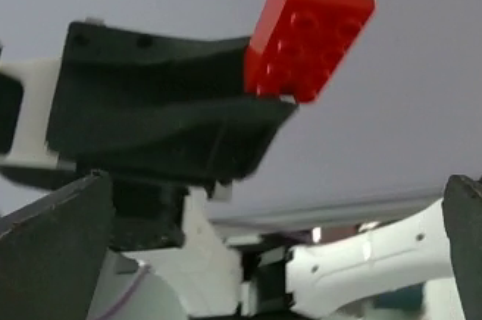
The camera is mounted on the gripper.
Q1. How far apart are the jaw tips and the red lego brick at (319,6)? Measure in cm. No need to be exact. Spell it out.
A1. seven centimetres

